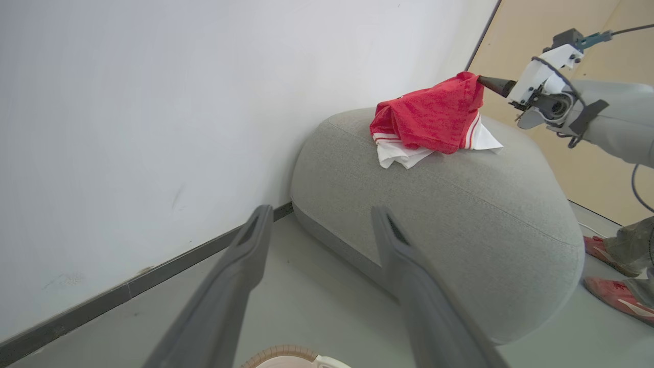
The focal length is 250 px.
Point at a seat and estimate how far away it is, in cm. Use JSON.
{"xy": [450, 205], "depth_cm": 42.3}
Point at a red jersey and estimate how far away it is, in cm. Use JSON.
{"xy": [429, 114], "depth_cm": 42.9}
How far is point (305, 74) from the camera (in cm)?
51.7
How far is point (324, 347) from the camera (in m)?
0.466
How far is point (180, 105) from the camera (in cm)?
35.5
